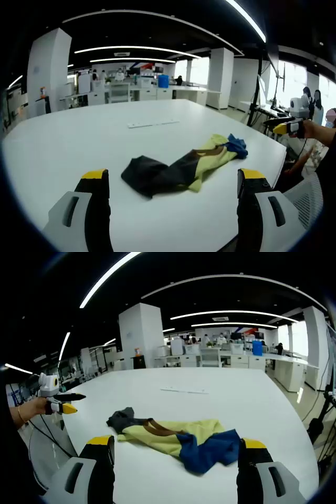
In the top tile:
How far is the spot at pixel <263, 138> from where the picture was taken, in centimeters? 50.5 centimeters
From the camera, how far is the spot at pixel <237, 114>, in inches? 150.6 inches
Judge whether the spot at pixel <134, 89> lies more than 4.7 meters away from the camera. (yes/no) no
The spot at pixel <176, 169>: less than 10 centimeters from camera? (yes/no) no
